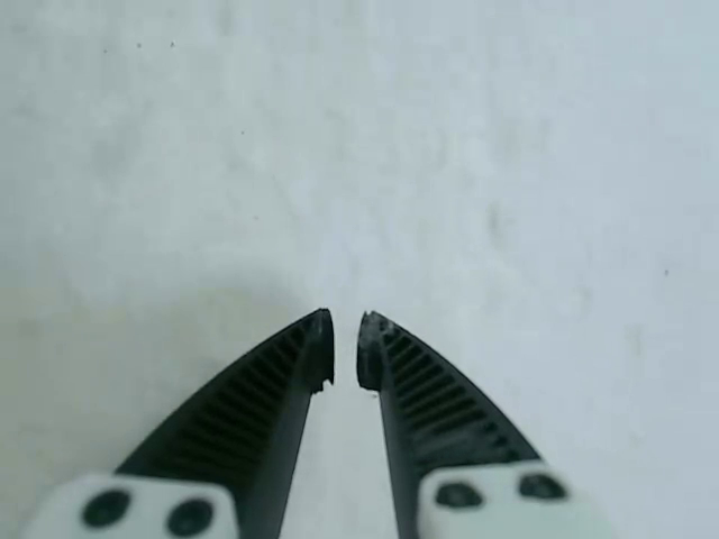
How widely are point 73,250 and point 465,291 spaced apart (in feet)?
0.430

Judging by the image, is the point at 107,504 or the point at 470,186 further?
the point at 470,186

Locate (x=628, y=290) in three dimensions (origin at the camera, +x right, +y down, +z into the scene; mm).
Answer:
(102, 8, 202)

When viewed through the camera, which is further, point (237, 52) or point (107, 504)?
point (237, 52)

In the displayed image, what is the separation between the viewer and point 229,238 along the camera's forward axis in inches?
6.67

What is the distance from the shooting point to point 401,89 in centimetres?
19.1

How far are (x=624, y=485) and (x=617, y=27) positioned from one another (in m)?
0.195

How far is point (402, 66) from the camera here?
19.3 centimetres

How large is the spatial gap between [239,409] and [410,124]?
127 millimetres

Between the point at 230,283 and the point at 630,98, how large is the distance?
185 millimetres

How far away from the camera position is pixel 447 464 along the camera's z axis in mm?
88

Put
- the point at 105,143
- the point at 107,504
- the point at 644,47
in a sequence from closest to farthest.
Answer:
the point at 107,504 → the point at 105,143 → the point at 644,47

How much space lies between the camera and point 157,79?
0.565 ft

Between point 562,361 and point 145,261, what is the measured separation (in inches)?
6.07

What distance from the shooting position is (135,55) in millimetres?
172

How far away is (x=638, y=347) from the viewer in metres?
0.203

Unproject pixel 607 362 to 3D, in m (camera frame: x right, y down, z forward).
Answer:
(0.093, 0.036, 0.200)

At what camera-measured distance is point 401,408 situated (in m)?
0.102

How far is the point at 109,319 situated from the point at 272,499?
9.1cm

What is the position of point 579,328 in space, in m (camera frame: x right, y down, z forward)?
(0.081, 0.023, 0.197)

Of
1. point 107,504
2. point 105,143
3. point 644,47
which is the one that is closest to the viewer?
point 107,504

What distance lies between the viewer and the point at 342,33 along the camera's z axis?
0.189 m
